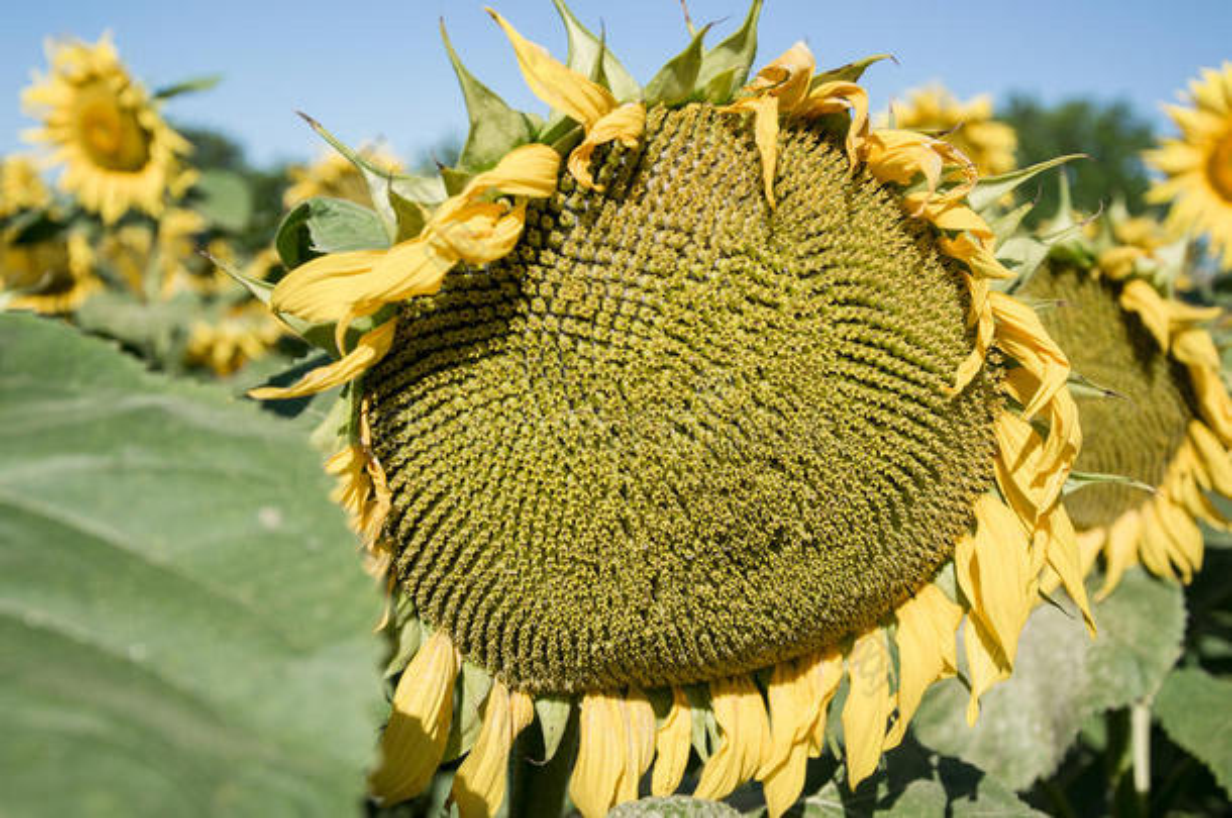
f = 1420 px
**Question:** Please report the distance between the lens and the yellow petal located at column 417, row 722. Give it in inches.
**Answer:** 20.9 inches.

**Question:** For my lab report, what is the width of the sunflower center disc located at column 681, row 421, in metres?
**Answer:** 0.188 metres.

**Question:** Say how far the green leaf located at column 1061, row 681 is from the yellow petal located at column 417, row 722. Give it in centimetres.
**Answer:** 37.7 centimetres.

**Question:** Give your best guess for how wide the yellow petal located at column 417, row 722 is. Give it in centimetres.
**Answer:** 2.2 centimetres.

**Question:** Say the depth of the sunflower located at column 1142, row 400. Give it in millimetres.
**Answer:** 755 millimetres.

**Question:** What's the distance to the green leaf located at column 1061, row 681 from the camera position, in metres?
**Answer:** 0.747 metres.

